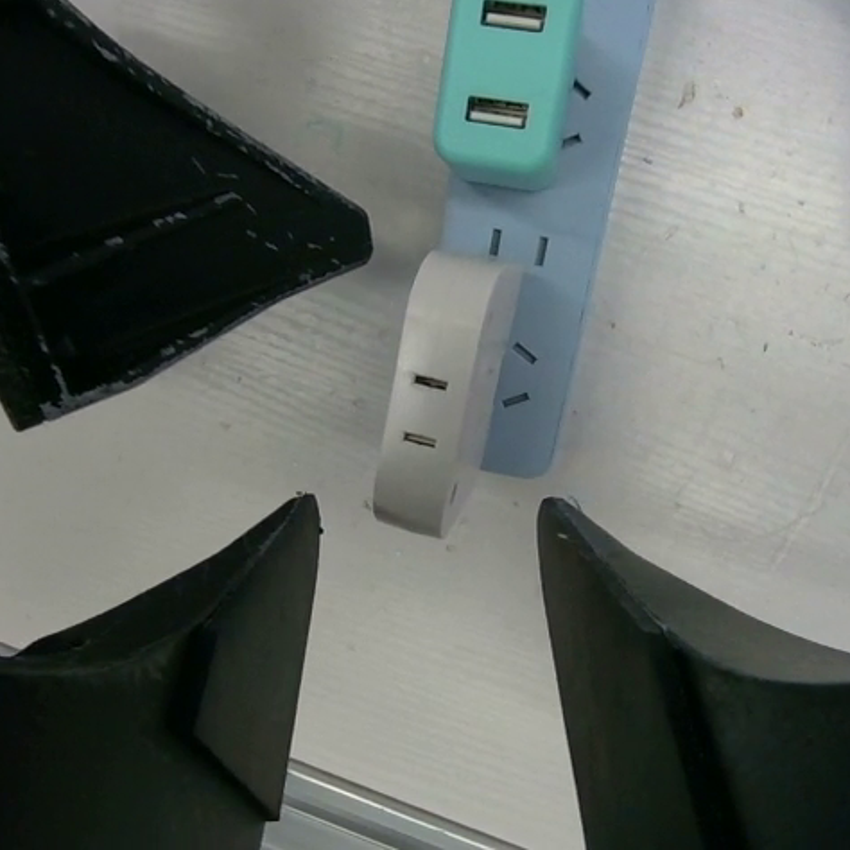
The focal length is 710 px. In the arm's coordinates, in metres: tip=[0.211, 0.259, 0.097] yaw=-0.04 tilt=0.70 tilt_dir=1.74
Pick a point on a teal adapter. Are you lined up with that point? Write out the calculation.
Teal adapter: at (513, 38)
Spot straight below the gripper: (431, 508)
Gap right in the image ≈ 0.016 m
Gap up in the image ≈ 0.096 m
Image right, in the arm's axes = (cos(yaw), sin(yaw)) = (cos(-0.04), sin(-0.04)) = (0.999, -0.040)
Image up, in the arm's axes = (-sin(yaw), cos(yaw)) = (0.040, 0.999)
Move = gap right × image right + gap up × image up = 0.016 × (0.999, -0.040) + 0.096 × (0.040, 0.999) = (0.020, 0.095) m
Target = tip + move = (0.211, 0.259) + (0.020, 0.095) = (0.231, 0.354) m
Distance to move = √(0.020² + 0.095²) = 0.097 m
Lined up (within 0.02 m)? 0.097 ≥ 0.02, so no
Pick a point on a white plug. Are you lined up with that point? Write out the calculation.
White plug: at (465, 298)
Spot straight below the gripper: (431, 508)
Gap right in the image ≈ 0.007 m
Gap up in the image ≈ 0.044 m
Image right, in the arm's axes = (cos(yaw), sin(yaw)) = (cos(-0.04), sin(-0.04)) = (0.999, -0.040)
Image up, in the arm's axes = (-sin(yaw), cos(yaw)) = (0.040, 0.999)
Move = gap right × image right + gap up × image up = 0.007 × (0.999, -0.040) + 0.044 × (0.040, 0.999) = (0.009, 0.044) m
Target = tip + move = (0.211, 0.259) + (0.009, 0.044) = (0.220, 0.303) m
Distance to move = √(0.009² + 0.044²) = 0.045 m
Lined up (within 0.02 m)? 0.045 ≥ 0.02, so no
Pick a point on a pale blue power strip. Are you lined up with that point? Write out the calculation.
Pale blue power strip: at (549, 230)
Spot straight below the gripper: (431, 508)
Gap right in the image ≈ 0.024 m
Gap up in the image ≈ 0.062 m
Image right, in the arm's axes = (cos(yaw), sin(yaw)) = (cos(-0.04), sin(-0.04)) = (0.999, -0.040)
Image up, in the arm's axes = (-sin(yaw), cos(yaw)) = (0.040, 0.999)
Move = gap right × image right + gap up × image up = 0.024 × (0.999, -0.040) + 0.062 × (0.040, 0.999) = (0.026, 0.061) m
Target = tip + move = (0.211, 0.259) + (0.026, 0.061) = (0.237, 0.320) m
Distance to move = √(0.026² + 0.061²) = 0.066 m
Lined up (within 0.02 m)? 0.066 ≥ 0.02, so no
